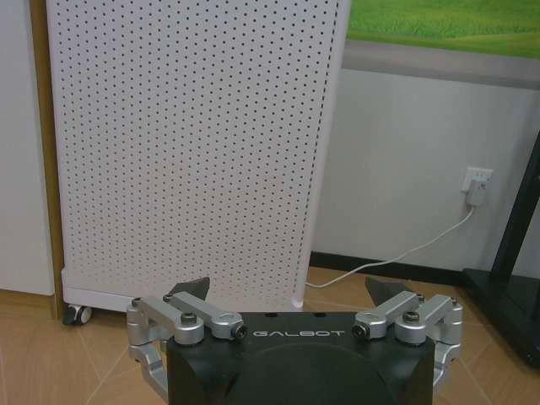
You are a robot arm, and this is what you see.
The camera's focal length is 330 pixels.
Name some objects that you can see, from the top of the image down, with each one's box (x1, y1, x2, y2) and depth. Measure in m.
1. green grass picture: [348, 0, 540, 58], 0.975 m
2. white perforated pegboard stand: [48, 0, 349, 310], 0.640 m
3. black metal stand: [464, 133, 540, 367], 0.959 m
4. white wall socket: [462, 167, 493, 192], 1.093 m
5. white power adapter: [466, 180, 489, 207], 1.083 m

